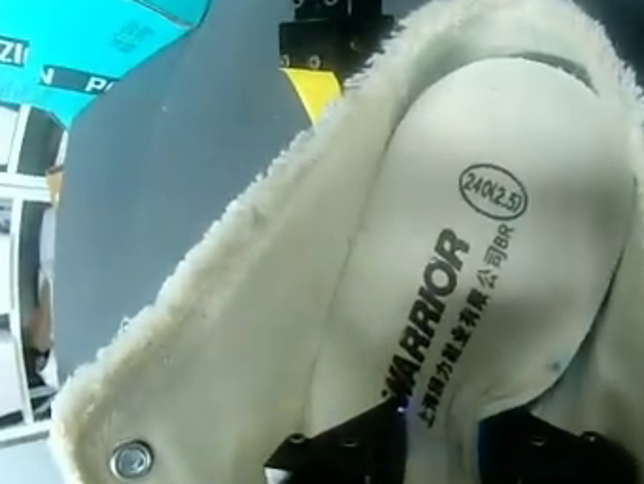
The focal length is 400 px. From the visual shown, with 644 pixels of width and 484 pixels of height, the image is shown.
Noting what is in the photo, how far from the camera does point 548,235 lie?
0.250ft

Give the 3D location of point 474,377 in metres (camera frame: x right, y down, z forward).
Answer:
(0.036, 0.033, 0.088)

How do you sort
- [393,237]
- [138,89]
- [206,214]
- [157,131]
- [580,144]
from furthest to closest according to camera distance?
1. [138,89]
2. [157,131]
3. [206,214]
4. [393,237]
5. [580,144]

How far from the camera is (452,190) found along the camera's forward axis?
3.43 inches

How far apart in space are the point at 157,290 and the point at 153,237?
31mm

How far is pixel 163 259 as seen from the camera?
218mm

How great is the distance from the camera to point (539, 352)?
7.9cm

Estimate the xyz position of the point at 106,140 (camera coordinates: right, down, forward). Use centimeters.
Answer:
(-19.0, -8.4, 29.9)

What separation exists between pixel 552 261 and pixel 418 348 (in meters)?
0.039

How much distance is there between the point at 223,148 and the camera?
18.8 centimetres

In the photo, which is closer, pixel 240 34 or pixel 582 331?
pixel 582 331

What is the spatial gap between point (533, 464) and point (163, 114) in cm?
25.7

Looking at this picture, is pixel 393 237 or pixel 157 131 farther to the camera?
pixel 157 131

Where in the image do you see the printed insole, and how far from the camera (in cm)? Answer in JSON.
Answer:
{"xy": [488, 233], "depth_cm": 8.4}

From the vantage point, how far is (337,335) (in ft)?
0.342

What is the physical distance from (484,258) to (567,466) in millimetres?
50

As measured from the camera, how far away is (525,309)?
80mm

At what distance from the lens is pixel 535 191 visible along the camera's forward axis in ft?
0.253
